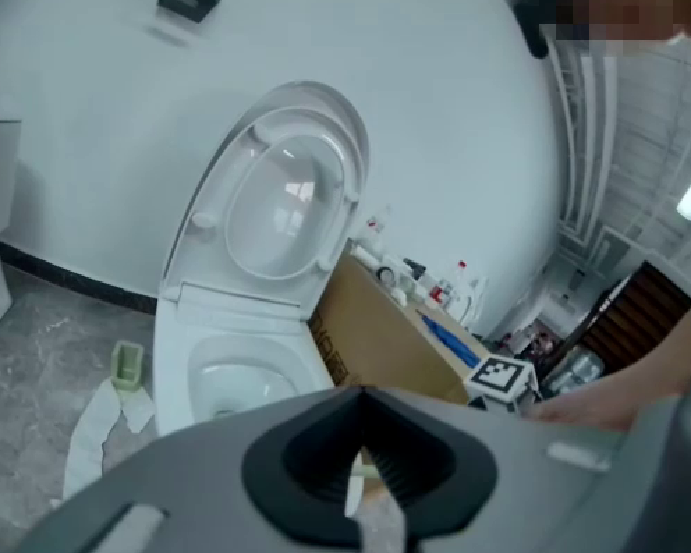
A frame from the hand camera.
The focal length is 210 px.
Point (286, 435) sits 0.060m from the camera.
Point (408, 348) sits 0.405m from the camera.
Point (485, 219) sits 1.379m from the camera.
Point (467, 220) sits 1.288m from the camera.
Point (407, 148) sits 0.837m from the camera.
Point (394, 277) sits 0.593m from the camera.
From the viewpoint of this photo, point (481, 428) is 0.057m away.
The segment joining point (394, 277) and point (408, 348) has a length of 0.238m.
